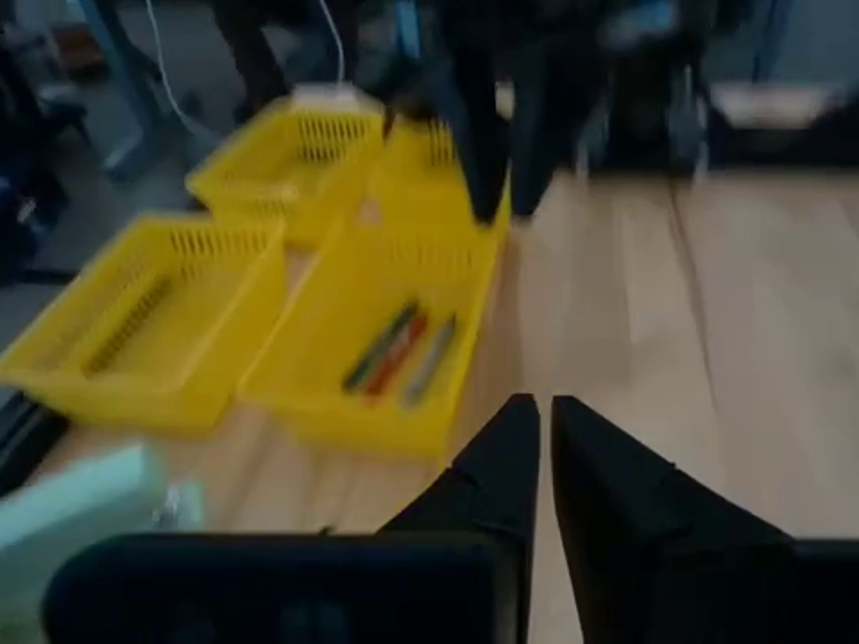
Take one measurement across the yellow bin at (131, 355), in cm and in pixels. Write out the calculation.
True size: about 15.1 cm
Opposite edges: (88, 421), (205, 220)
Apparent size = sqrt((205 - 88)^2 + (421 - 220)^2) = 233 px
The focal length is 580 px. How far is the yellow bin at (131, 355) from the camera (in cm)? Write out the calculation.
Depth = focal length * true size / apparent size = 580 * 15.1 / 233 = 37.6 cm
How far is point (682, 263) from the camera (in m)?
0.442
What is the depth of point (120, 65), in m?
2.331
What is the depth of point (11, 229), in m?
1.802
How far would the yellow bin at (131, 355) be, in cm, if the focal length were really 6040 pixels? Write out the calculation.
Depth = focal length * true size / apparent size = 6040 * 15.1 / 233 = 391.4 cm
